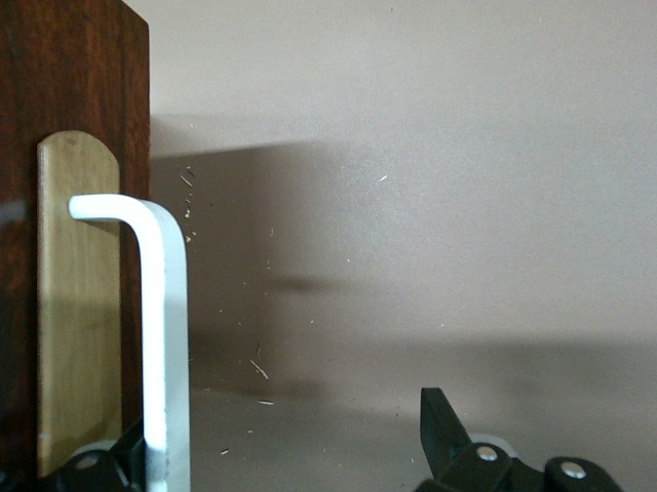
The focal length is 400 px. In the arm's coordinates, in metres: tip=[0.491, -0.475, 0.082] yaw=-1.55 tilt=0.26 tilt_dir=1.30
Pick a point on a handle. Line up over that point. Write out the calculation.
Handle: pixel (156, 228)
Spot straight below the gripper: (350, 345)
Offset right in the picture ≈ -0.028 m
Offset up in the picture ≈ 0.071 m
Picture right, in the arm's axes = (cos(yaw), sin(yaw)) = (cos(-1.55), sin(-1.55)) = (0.021, -1.000)
Picture up, in the arm's axes = (-sin(yaw), cos(yaw)) = (1.000, 0.021)
Move = offset right · picture right + offset up · picture up = -0.028 · (0.021, -1.000) + 0.071 · (1.000, 0.021) = (0.070, 0.029) m
Target = tip + move = (0.491, -0.475) + (0.070, 0.029) = (0.561, -0.446) m
Distance to move = √(0.070² + 0.029²) = 0.076 m
Already lined up (within 0.02 m)? 0.076 ≥ 0.02, so no
